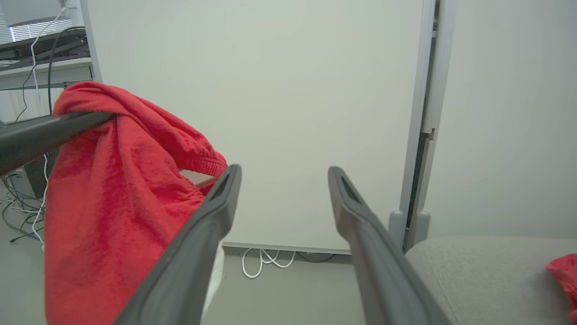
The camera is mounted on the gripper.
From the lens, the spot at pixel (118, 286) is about 0.12 m away.
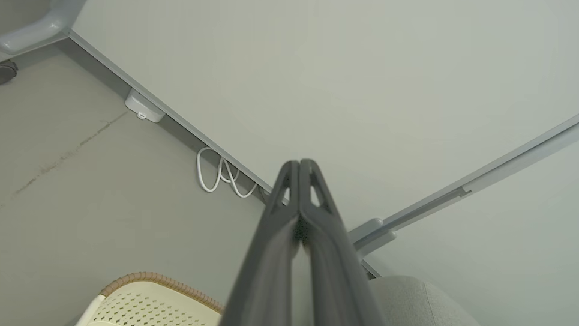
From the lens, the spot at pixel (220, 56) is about 0.65 m away.
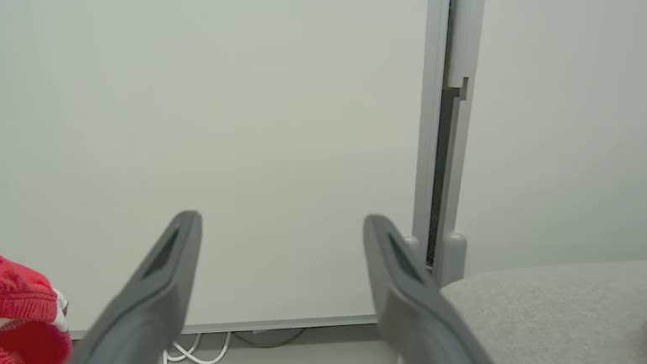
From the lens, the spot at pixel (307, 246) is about 0.71 m away.
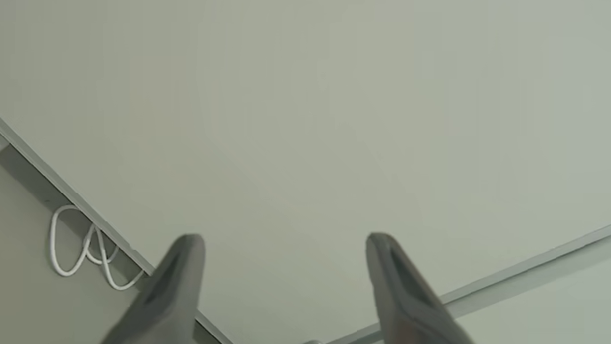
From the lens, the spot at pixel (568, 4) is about 0.61 m away.
